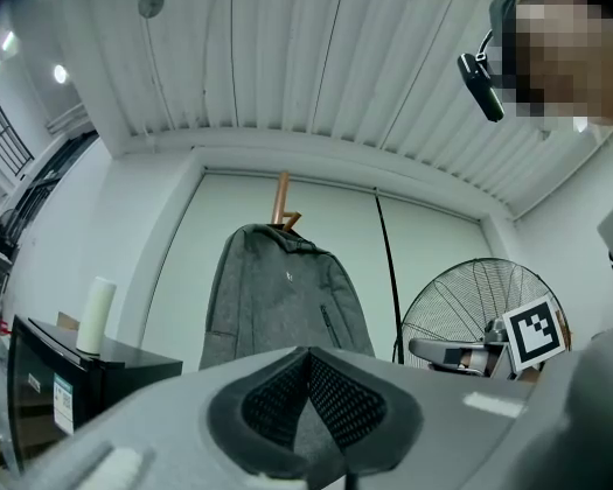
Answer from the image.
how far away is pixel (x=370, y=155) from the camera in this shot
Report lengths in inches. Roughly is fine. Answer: About 64 inches.
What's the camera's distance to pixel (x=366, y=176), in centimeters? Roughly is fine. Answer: About 165 centimeters.
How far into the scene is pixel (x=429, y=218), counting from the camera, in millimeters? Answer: About 1696 millimeters.
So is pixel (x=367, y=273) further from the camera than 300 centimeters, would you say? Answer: No.
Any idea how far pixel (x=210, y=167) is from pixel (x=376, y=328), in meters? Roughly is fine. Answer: About 2.02 meters.
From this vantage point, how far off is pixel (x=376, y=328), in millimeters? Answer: About 1060 millimeters.
